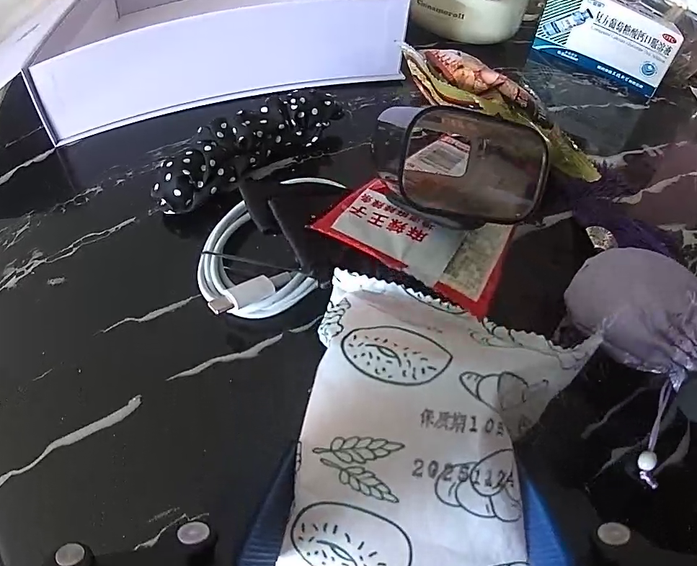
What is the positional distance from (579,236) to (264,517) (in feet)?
0.627

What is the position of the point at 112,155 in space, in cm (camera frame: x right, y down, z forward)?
(-13.6, -7.5, 22.1)

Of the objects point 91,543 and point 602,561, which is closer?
point 602,561

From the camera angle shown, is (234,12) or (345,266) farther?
(234,12)

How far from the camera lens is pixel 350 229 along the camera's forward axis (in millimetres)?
136

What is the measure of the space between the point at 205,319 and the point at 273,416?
0.157ft

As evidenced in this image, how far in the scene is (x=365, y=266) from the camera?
0.446 ft

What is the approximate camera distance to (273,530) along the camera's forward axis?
0.084 meters

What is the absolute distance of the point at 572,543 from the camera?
0.212 ft

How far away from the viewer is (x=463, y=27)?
28.8 centimetres

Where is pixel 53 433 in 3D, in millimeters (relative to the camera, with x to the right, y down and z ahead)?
(-116, 53, 135)

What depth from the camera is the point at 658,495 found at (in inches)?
4.97

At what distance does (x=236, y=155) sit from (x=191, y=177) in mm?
24

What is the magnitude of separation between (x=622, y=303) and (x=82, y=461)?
0.676 feet

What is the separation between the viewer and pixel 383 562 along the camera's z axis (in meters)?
0.084

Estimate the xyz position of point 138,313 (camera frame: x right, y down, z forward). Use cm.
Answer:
(-8.6, 1.1, 16.5)

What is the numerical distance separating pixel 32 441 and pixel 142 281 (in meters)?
0.081

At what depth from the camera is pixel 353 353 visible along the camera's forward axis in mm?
107

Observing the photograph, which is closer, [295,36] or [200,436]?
[200,436]

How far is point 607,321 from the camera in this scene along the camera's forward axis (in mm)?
141

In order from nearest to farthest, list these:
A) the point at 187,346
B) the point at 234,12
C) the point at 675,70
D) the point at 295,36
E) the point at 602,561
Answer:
1. the point at 602,561
2. the point at 187,346
3. the point at 234,12
4. the point at 295,36
5. the point at 675,70

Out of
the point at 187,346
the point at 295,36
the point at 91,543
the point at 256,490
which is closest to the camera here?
the point at 256,490

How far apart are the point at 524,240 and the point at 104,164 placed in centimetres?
22.6
